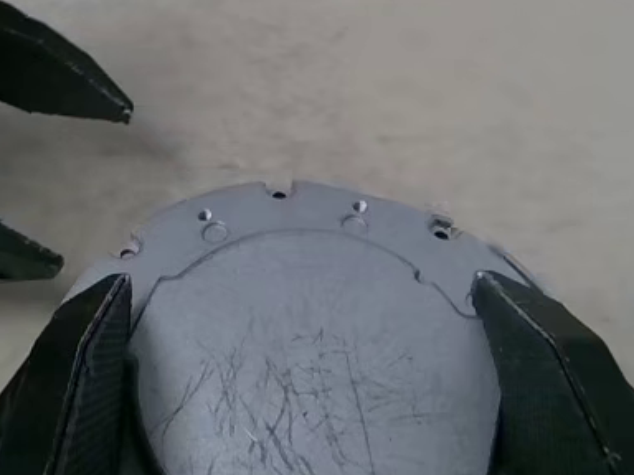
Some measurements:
Input: Could you estimate how far the housing at 312,383 is from the camera? In m, please. No need to be exact.
Output: Around 0.10 m.
Input: Could you estimate how far the spot at pixel 60,332 is from the camera? In m, please. No need to be exact.
Output: Around 0.08 m.
Input: Could you estimate how far the spot at pixel 109,93 is from the camera? In m, please. No need to be exact.
Output: Around 0.15 m.
Input: Could you estimate how far the spot at pixel 441,254 is from the camera? In m, please. No need to be exact.
Output: Around 0.12 m.
